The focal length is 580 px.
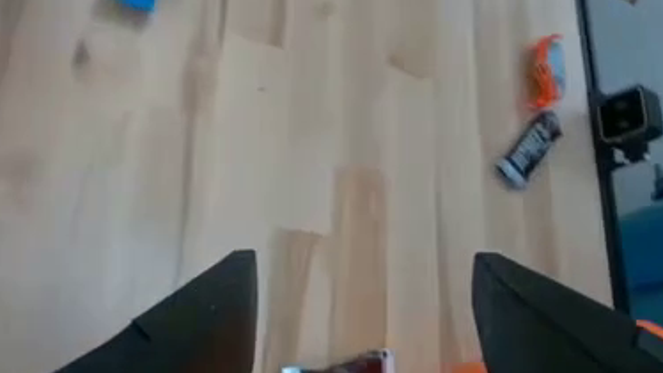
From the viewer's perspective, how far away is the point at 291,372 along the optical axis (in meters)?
0.34

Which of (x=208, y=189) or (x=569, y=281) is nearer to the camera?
(x=208, y=189)

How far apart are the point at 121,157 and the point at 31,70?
6.9 cm

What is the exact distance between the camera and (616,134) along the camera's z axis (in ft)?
1.70

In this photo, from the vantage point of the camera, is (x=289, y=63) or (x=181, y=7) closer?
(x=181, y=7)

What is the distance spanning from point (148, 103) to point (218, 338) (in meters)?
0.29

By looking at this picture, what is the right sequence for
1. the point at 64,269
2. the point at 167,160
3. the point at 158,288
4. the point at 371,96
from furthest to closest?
the point at 371,96
the point at 167,160
the point at 158,288
the point at 64,269

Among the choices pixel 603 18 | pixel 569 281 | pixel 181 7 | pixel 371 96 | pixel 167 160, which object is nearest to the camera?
pixel 167 160

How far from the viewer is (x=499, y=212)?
46.1 cm

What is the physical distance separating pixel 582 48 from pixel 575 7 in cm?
4.7

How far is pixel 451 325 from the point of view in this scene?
0.41 m

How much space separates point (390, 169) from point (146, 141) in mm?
174

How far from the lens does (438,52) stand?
0.47 meters

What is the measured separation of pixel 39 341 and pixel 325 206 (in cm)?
18.6

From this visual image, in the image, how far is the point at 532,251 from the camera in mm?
467

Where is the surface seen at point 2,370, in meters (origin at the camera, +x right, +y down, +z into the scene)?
(-0.160, 0.089, 0.274)

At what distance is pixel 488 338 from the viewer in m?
0.10

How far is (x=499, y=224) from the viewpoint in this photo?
1.501 ft

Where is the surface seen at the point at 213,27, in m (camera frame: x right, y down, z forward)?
(-0.079, -0.106, 0.378)

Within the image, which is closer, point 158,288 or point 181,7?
point 158,288

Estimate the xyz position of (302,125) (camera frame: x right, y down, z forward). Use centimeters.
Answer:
(-2.0, -4.2, 39.2)

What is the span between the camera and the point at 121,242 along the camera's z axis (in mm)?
315

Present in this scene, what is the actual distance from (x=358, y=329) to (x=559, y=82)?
0.29 m
